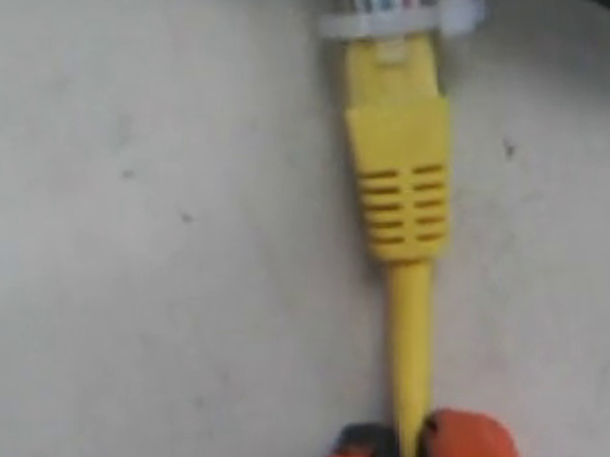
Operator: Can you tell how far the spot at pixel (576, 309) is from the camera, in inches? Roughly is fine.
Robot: 5 inches or so.
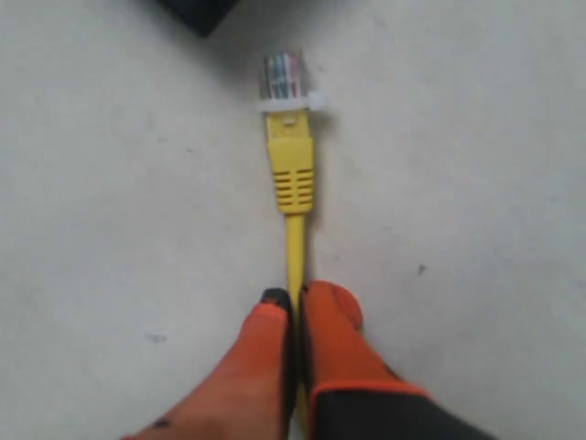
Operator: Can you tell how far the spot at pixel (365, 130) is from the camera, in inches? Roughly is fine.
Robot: 5 inches or so.
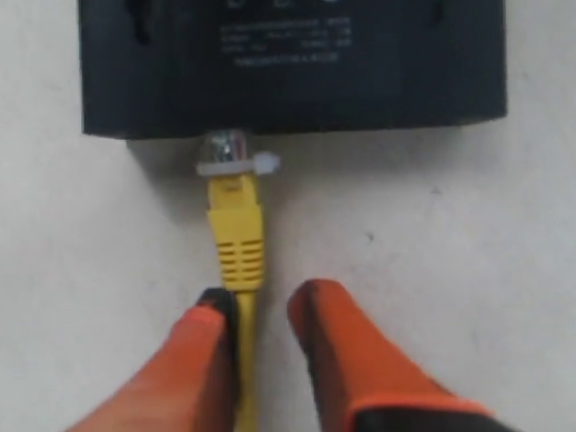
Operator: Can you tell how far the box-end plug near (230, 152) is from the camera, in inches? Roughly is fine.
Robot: 4 inches or so.
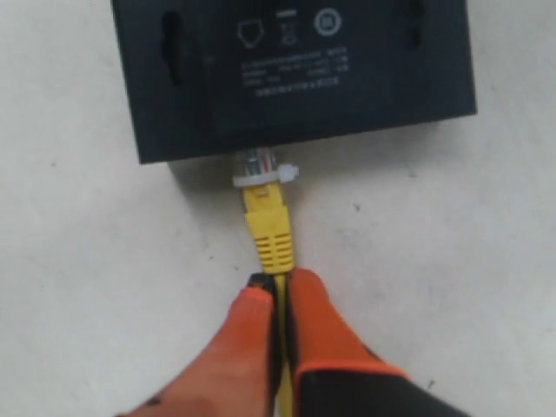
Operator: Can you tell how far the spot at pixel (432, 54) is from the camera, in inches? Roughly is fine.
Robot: 4 inches or so.
